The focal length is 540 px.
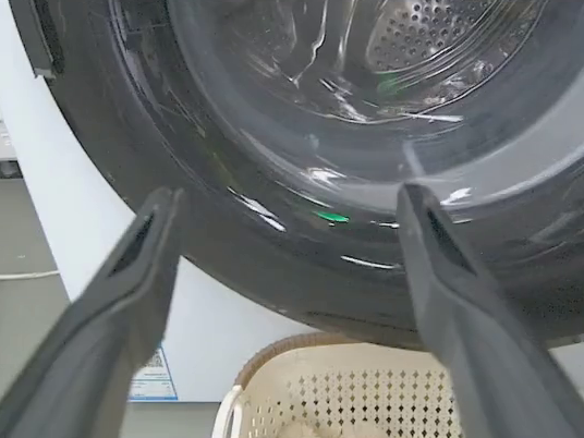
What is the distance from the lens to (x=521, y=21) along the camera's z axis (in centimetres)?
39.0

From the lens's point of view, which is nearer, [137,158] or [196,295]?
[137,158]

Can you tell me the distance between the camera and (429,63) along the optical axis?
0.418 m

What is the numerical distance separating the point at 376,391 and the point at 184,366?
0.204 metres

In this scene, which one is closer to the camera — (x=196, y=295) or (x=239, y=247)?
(x=239, y=247)

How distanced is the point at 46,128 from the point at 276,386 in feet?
1.041

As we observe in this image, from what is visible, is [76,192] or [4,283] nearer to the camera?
[76,192]

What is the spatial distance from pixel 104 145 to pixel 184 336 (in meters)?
0.242

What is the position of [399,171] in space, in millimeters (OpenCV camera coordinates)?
(90, -39, 445)

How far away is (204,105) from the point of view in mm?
401

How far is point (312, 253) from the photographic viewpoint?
1.425 feet

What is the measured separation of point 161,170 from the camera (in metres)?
0.400

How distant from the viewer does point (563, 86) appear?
1.281 ft

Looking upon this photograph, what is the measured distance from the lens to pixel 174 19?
373mm

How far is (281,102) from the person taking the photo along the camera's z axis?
43.4cm

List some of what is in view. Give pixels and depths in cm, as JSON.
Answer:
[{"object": "door", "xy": [430, 11], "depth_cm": 39.4}]

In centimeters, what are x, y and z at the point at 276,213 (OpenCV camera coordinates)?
(-1.3, -0.4, 42.5)
